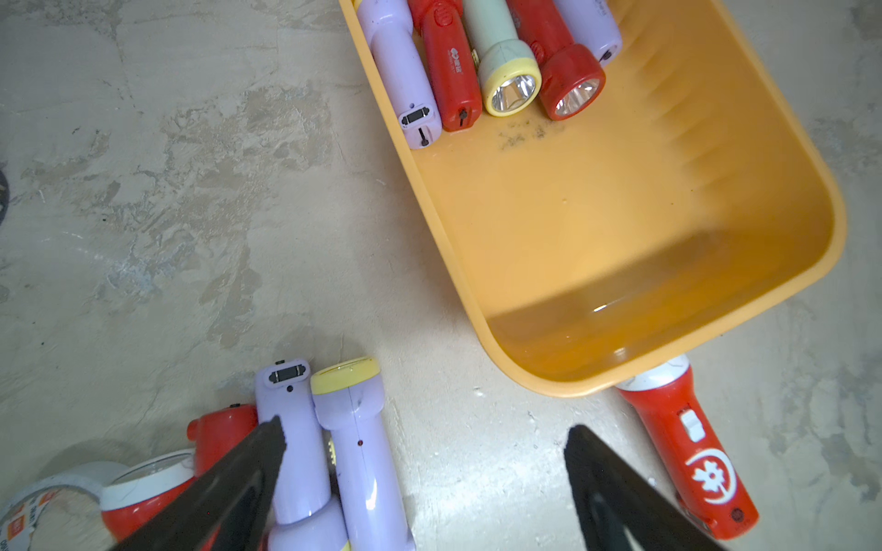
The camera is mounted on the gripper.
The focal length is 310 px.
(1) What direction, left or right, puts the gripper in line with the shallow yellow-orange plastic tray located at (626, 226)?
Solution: right
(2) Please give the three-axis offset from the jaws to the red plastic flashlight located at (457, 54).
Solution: 2.3 centimetres right; 11.9 centimetres up; 22.3 centimetres forward
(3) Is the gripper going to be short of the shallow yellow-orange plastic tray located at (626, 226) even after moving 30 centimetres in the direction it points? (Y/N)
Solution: N
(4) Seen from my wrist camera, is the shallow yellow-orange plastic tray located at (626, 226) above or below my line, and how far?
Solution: 0.2 centimetres up
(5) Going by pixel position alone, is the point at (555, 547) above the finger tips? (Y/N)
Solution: N
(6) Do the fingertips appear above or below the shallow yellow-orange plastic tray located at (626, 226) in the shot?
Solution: below
